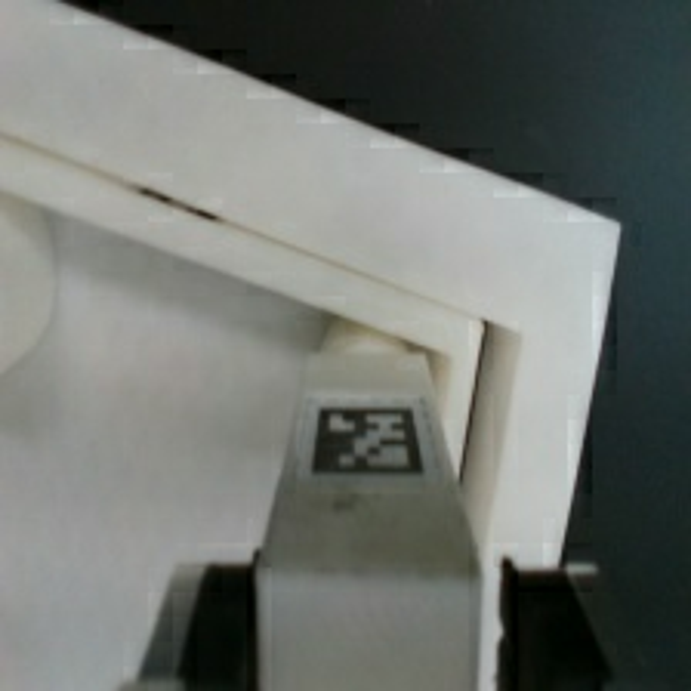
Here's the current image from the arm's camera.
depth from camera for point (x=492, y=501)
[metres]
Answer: About 0.132 m.
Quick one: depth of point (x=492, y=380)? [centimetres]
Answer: About 13.1 cm.
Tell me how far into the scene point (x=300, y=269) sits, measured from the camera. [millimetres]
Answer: Maybe 125 mm.
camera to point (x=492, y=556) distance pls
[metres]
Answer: The depth is 0.133 m.
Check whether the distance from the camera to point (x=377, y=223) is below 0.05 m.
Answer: no
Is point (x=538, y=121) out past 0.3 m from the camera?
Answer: no
